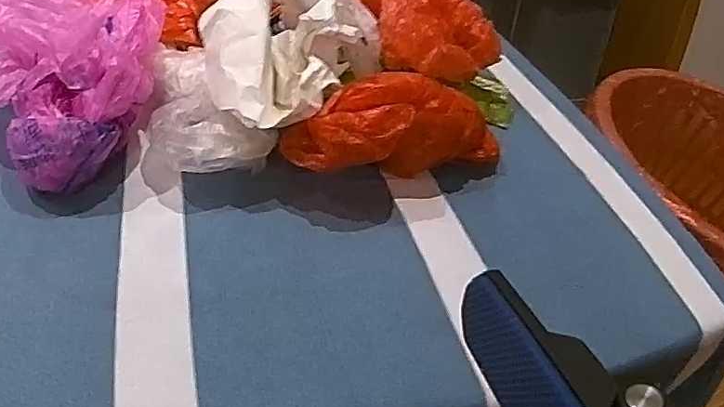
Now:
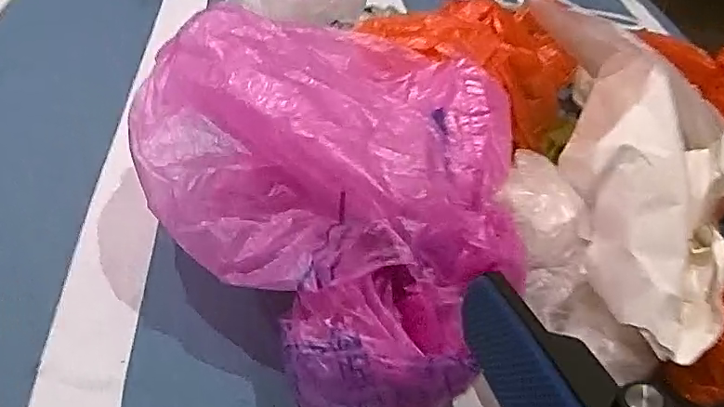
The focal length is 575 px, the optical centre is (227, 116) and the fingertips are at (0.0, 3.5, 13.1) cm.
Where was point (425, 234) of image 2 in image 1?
[71, 60]
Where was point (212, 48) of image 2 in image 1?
out of view
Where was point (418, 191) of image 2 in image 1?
[71, 43]
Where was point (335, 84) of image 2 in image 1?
[46, 7]
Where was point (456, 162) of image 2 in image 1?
[114, 37]
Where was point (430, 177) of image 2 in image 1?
[87, 40]
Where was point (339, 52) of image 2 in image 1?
out of view
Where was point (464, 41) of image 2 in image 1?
out of view
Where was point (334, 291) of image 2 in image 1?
[26, 99]
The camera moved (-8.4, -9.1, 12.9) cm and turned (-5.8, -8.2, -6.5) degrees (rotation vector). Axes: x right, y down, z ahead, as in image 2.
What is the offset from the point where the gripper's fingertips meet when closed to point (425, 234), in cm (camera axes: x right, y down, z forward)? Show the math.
Match in image 1: (71, 60)
Lens distortion: small
Without the rotation = (71, 60) rotated by (5.8, 8.2, 6.5) degrees = (165, -10)
Shift in x = 165 - 425 = -260 px
Pixels from centre = 165 - 227 = -62 px
Depth = (focal length * move right - pixels from centre * move ahead) / shift = (575 * (-8.4) - (-62) * 12.9) / (-260) = (-4830 - (-799.8)) / (-260) = -4030.2 / (-260) = 15.5 cm
Right of the camera ~ 5.7 cm
Down from the camera ~ 3.4 cm
From the fingertips = (right, down, depth) - fingertips = (5.7, 3.4, 15.5) - (0.0, 3.5, 13.1) = (5.7, -0.1, 2.4) cm
Between the fingers? no
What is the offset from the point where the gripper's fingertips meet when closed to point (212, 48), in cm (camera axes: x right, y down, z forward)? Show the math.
Match in image 1: out of view, so can't triangulate
Depth by eye ~ 19.2 cm
Right of the camera = (x - centre x) * depth / focal length = (212 - 227) * 19.2 / 575 = -0.5 cm
Down from the camera = (y - centre y) * depth / focal length = (48 - 116) * 19.2 / 575 = -2.3 cm
From the fingertips = (right, down, depth) - fingertips = (-0.5, -2.3, 19.2) - (0.0, 3.5, 13.1) = (-0.5, -5.8, 6.1) cm
Between the fingers? no
